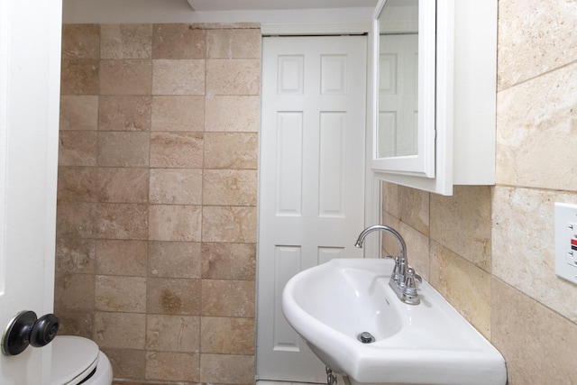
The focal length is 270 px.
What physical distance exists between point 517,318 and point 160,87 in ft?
5.75

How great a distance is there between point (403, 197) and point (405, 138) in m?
0.45

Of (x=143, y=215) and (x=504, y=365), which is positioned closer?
(x=504, y=365)

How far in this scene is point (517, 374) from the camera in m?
0.53

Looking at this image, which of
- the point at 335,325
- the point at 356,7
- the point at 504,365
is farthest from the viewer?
the point at 356,7

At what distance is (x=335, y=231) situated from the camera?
5.15 feet

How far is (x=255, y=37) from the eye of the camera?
1513 mm

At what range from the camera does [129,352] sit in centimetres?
155

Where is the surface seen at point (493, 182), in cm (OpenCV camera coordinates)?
(45, -2, 60)

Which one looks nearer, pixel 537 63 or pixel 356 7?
pixel 537 63

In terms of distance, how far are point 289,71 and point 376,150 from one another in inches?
31.0

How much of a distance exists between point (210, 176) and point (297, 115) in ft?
1.98

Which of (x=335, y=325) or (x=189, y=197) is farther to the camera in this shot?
(x=189, y=197)

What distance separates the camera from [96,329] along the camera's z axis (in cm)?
157

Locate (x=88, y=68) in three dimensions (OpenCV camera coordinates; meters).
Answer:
(-1.14, -0.71, 1.56)

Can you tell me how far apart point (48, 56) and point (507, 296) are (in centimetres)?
103

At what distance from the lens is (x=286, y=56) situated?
156 cm

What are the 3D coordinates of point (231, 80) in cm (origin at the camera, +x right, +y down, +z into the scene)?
(-32, -62, 152)

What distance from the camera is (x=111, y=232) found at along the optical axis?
1564 mm

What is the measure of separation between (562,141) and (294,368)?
63.7 inches

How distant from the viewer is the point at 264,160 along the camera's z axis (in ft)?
5.18

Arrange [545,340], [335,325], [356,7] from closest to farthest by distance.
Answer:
[545,340], [335,325], [356,7]

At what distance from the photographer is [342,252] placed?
61.8 inches
